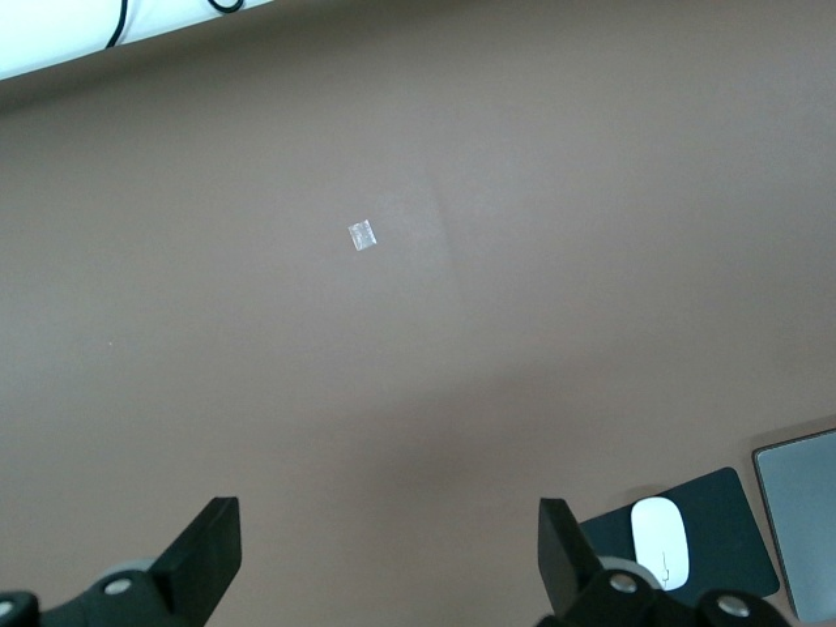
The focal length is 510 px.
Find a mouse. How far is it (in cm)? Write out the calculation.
Location: (661, 542)
Edges: (634, 547), (685, 540)
Span in pixels = √((685 - 634)² + (547 - 540)²) = 51 px
Physical span ≈ 5.9 cm
Distance = focal length · physical span / span in pixels = 510 · 5.9 / 51 = 59.0 cm
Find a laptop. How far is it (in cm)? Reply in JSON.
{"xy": [800, 510], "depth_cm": 57.8}
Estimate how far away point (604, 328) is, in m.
0.579
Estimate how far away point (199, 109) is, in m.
0.578
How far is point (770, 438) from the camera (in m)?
0.580
